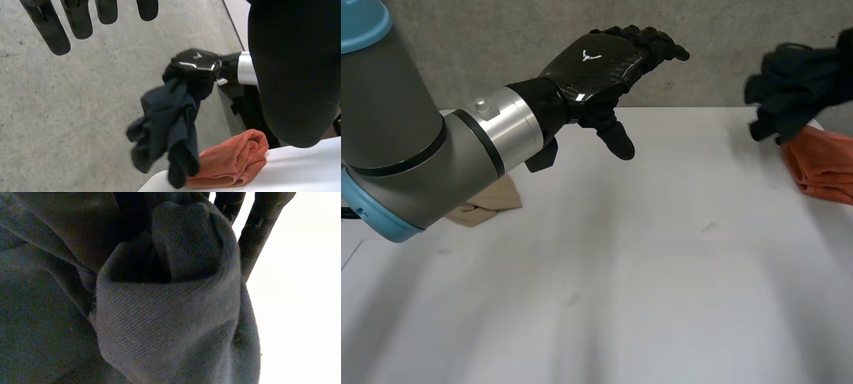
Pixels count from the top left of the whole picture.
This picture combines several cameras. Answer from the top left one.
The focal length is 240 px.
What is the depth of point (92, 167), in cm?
75.3
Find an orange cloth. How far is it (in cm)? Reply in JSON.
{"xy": [229, 162], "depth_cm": 58.0}
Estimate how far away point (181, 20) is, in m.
1.600
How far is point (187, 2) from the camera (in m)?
1.790
